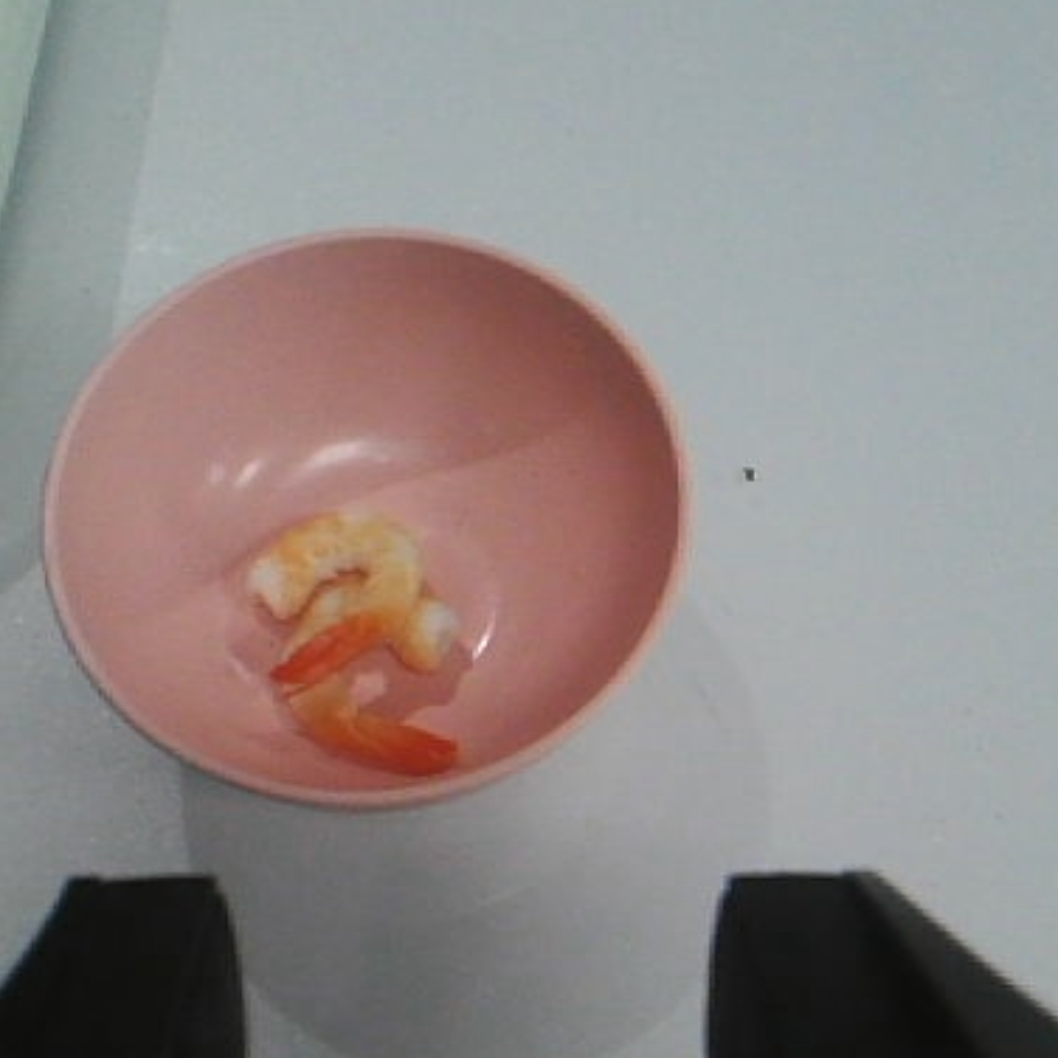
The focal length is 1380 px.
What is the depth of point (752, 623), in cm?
33.7
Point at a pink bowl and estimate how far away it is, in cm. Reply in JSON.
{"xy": [415, 378], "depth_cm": 33.5}
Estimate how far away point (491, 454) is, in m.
0.337
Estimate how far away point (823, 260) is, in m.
0.380
